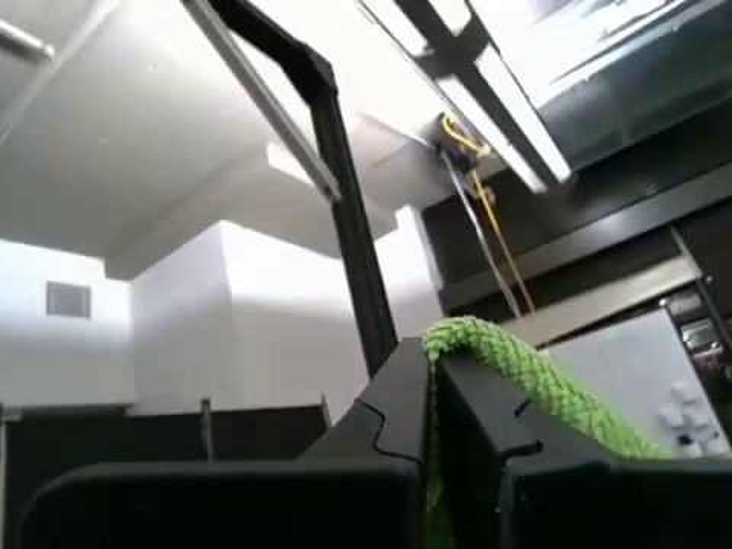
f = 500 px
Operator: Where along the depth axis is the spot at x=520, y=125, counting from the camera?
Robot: About 141cm.
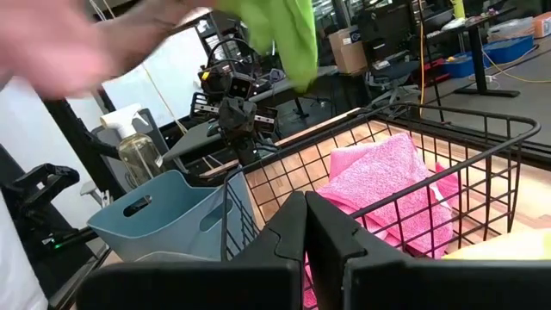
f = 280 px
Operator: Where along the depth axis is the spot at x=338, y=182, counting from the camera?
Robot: About 34cm.
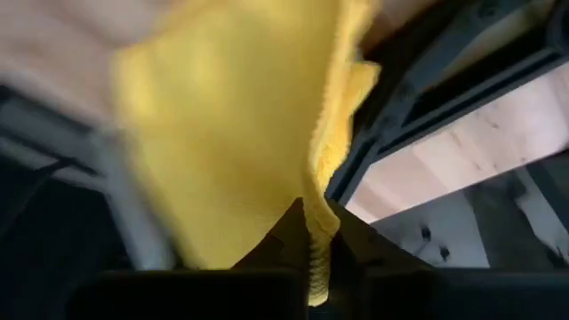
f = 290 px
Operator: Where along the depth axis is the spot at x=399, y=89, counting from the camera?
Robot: About 17cm.
